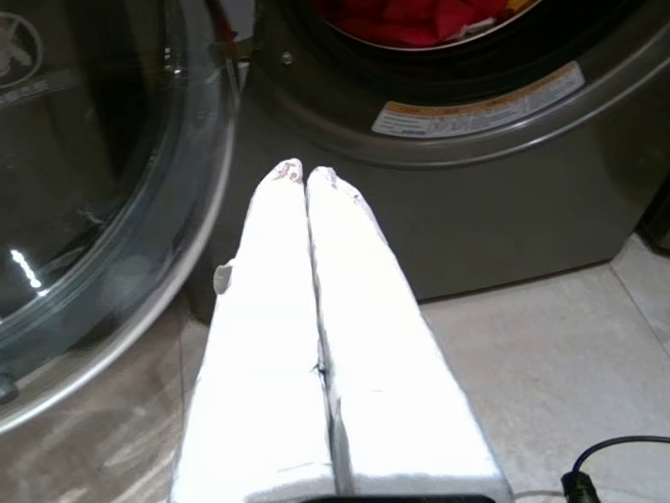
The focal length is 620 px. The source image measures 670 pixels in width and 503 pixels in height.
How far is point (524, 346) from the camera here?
0.90 meters

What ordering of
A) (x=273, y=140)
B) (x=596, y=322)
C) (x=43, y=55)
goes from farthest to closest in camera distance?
(x=596, y=322) → (x=273, y=140) → (x=43, y=55)

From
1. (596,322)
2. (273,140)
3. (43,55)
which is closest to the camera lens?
(43,55)

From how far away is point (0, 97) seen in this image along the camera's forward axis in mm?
382

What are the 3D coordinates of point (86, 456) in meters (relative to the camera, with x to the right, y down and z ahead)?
(-0.315, 0.261, 0.755)

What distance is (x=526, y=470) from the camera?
2.585 feet

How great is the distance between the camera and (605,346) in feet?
2.98

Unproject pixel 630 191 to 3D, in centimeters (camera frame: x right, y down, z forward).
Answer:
(36.9, -7.7, 83.9)

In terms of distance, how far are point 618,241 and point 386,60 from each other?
453 mm

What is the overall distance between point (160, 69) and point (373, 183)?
319mm

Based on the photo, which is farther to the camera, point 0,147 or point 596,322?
point 596,322

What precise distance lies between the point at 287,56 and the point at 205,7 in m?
0.17

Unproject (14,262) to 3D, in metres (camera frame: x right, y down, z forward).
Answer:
(-0.249, 0.009, 0.452)

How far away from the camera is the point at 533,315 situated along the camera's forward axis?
932 millimetres

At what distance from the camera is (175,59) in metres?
0.44

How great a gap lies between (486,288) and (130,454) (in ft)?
1.81

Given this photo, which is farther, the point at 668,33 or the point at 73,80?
the point at 668,33

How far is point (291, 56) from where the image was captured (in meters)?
0.59

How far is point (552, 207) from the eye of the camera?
2.680ft

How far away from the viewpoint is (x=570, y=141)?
732mm

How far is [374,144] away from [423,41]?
15.0cm

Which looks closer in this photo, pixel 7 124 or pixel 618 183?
pixel 7 124

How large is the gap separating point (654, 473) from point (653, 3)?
53.4 cm
